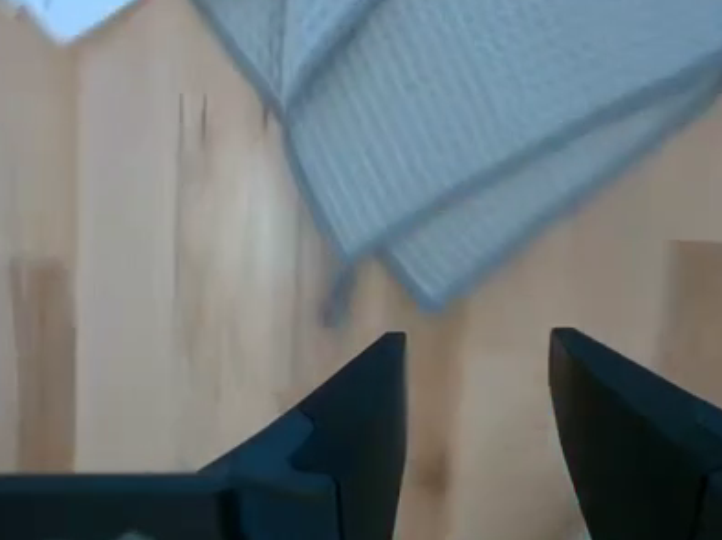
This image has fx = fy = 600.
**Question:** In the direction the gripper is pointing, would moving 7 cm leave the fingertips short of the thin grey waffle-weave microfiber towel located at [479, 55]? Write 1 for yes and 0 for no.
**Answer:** 1

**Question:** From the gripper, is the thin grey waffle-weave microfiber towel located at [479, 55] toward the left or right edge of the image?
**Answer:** right

